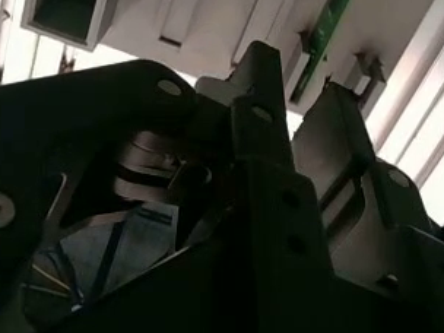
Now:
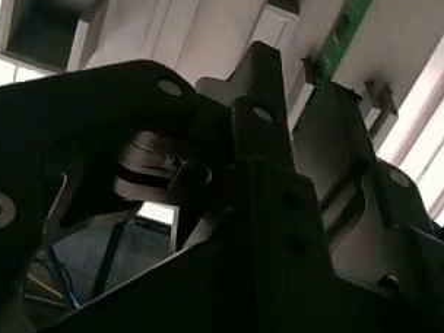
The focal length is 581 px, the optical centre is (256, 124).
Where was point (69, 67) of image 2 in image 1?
[89, 37]
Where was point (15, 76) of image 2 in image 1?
[36, 48]
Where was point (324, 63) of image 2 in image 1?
[319, 35]
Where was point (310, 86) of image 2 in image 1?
[306, 56]
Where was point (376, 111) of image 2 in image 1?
[366, 79]
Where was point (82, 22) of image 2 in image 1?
out of view
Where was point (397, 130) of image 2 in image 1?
[387, 100]
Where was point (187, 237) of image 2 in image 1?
on the gripper
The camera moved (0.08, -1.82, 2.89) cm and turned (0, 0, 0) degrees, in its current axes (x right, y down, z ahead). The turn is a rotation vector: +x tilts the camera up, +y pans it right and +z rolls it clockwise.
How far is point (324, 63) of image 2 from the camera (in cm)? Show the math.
In image 1: (319, 35)
Lens distortion: small
With the camera's turn undone = (319, 35) rotated by (0, 0, 0) degrees = (319, 35)
Disparity in y = 35 - 63 = -28 px
Pixels from centre = 35 - 124 = -89 px
Depth = (focal length × move down - pixels from centre × move ahead) / disparity = (581 × (-1.82) - (-89) × 2.89) / (-28) = (-1057.42 - (-257.21)) / (-28) = -800.21 / (-28) = 28.6 cm
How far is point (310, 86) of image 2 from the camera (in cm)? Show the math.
In image 1: (306, 56)
Lens distortion: small
With the camera's turn undone = (306, 56) rotated by (0, 0, 0) degrees = (306, 56)
Disparity in y = 56 - 86 = -30 px
Pixels from centre = 56 - 124 = -68 px
Depth = (focal length × move down - pixels from centre × move ahead) / disparity = (581 × (-1.82) - (-68) × 2.89) / (-30) = (-1057.42 - (-196.52)) / (-30) = -860.9 / (-30) = 28.7 cm
